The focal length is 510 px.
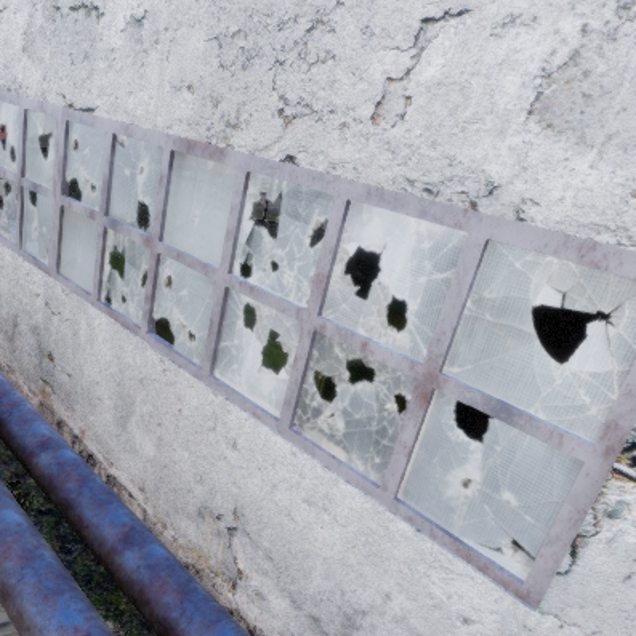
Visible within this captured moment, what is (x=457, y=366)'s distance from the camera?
9254 mm

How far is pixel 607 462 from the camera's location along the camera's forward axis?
127 inches

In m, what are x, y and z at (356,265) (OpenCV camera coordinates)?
(1.21, -1.59, 16.83)

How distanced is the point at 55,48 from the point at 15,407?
5.04 m

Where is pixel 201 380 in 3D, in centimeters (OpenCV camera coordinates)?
(-136, 75, 588)

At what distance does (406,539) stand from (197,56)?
5143 mm

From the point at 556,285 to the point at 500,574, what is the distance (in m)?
18.8

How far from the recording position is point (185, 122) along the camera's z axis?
228 inches

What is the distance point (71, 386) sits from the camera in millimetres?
7981

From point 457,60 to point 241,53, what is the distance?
2.30 m

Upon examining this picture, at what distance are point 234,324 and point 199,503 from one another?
2.45m

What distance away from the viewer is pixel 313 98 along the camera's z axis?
4640 mm

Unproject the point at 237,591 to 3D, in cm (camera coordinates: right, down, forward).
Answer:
(-93, 319, 559)

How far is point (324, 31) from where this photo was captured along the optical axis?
4.54 metres

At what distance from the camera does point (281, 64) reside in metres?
4.86

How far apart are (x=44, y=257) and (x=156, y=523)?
14290 mm

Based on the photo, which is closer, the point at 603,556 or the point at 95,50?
the point at 603,556

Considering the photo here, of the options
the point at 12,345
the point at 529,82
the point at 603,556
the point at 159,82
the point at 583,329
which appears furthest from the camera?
the point at 583,329

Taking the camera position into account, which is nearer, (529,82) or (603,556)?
(603,556)

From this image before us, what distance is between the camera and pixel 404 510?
13.8ft

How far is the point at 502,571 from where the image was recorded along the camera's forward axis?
145 inches

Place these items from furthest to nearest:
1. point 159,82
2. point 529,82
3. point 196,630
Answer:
point 159,82 > point 196,630 > point 529,82
